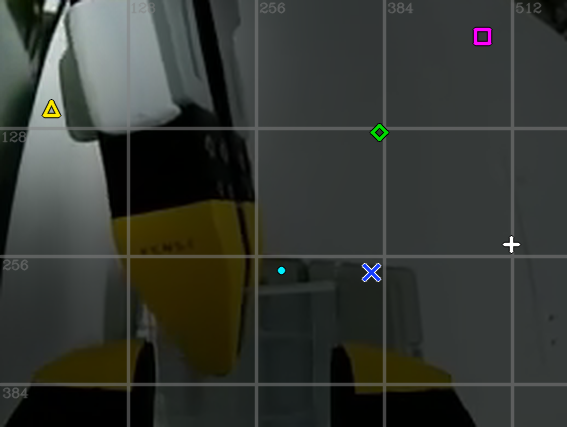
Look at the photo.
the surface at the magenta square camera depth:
0.709 m
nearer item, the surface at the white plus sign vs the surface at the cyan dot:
the surface at the cyan dot
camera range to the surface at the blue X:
0.364 m
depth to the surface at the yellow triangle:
0.303 m
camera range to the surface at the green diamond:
0.470 m
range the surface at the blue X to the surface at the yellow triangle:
0.275 m
